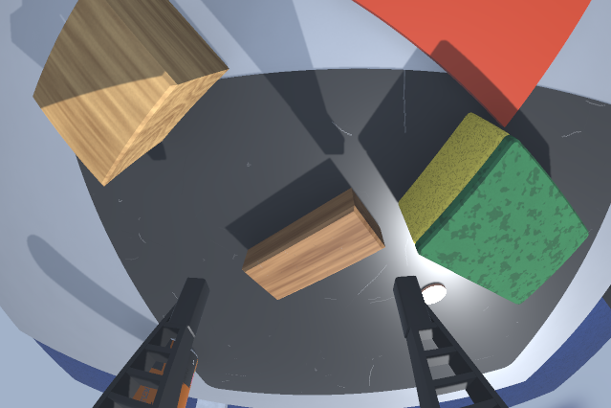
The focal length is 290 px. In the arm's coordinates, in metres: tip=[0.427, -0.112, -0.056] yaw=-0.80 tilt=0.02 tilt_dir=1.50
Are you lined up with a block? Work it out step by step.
Block: pixel (315, 246)
Going straight down, the gripper lands at: (302, 242)
Error right in the picture ≈ 0.006 m
Error up in the picture ≈ -0.003 m
Picture right, in the arm's axes = (cos(yaw), sin(yaw)) = (cos(-0.80), sin(-0.80)) = (0.697, -0.717)
Picture up, in the arm's axes = (-sin(yaw), cos(yaw)) = (0.717, 0.697)
Move = error right × picture right + error up × picture up = 0.006 × (0.697, -0.717) + (-0.003) × (0.717, 0.697) = (0.002, -0.006) m
Target = tip + move = (0.427, -0.112) + (0.002, -0.006) = (0.429, -0.118) m
Length of the move = √(0.002² + (-0.006)²) = 0.006 m
Lined up (within 0.02 m)? 0.006 < 0.02, so yes
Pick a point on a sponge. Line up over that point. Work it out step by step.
Sponge: pixel (491, 213)
Going straight down, the gripper lands at: (302, 242)
Error right in the picture ≈ 0.077 m
Error up in the picture ≈ 0.027 m
Picture right, in the arm's axes = (cos(yaw), sin(yaw)) = (cos(-0.80), sin(-0.80)) = (0.697, -0.717)
Picture up, in the arm's axes = (-sin(yaw), cos(yaw)) = (0.717, 0.697)
Move = error right × picture right + error up × picture up = 0.077 × (0.697, -0.717) + 0.027 × (0.717, 0.697) = (0.073, -0.036) m
Target = tip + move = (0.427, -0.112) + (0.073, -0.036) = (0.500, -0.148) m
Length of the move = √(0.073² + (-0.036)²) = 0.081 m
Lined up to begin with (within 0.02 m)? 0.081 ≥ 0.02, so no
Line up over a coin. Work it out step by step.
Coin: pixel (433, 293)
Going straight down, the gripper lands at: (302, 242)
Error right in the picture ≈ 0.083 m
Error up in the picture ≈ -0.062 m
Picture right, in the arm's axes = (cos(yaw), sin(yaw)) = (cos(-0.80), sin(-0.80)) = (0.697, -0.717)
Picture up, in the arm's axes = (-sin(yaw), cos(yaw)) = (0.717, 0.697)
Move = error right × picture right + error up × picture up = 0.083 × (0.697, -0.717) + (-0.062) × (0.717, 0.697) = (0.013, -0.103) m
Target = tip + move = (0.427, -0.112) + (0.013, -0.103) = (0.440, -0.215) m
Length of the move = √(0.013² + (-0.103)²) = 0.104 m
Lined up to begin with (within 0.02 m)? 0.104 ≥ 0.02, so no
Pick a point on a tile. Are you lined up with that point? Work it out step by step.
Tile: pixel (478, 24)
Going straight down, the gripper lands at: (302, 242)
Error right in the picture ≈ 0.076 m
Error up in the picture ≈ 0.099 m
Picture right, in the arm's axes = (cos(yaw), sin(yaw)) = (cos(-0.80), sin(-0.80)) = (0.697, -0.717)
Picture up, in the arm's axes = (-sin(yaw), cos(yaw)) = (0.717, 0.697)
Move = error right × picture right + error up × picture up = 0.076 × (0.697, -0.717) + 0.099 × (0.717, 0.697) = (0.124, 0.015) m
Target = tip + move = (0.427, -0.112) + (0.124, 0.015) = (0.551, -0.097) m
Length of the move = √(0.124² + 0.015²) = 0.125 m
Lined up (within 0.02 m)? 0.125 ≥ 0.02, so no
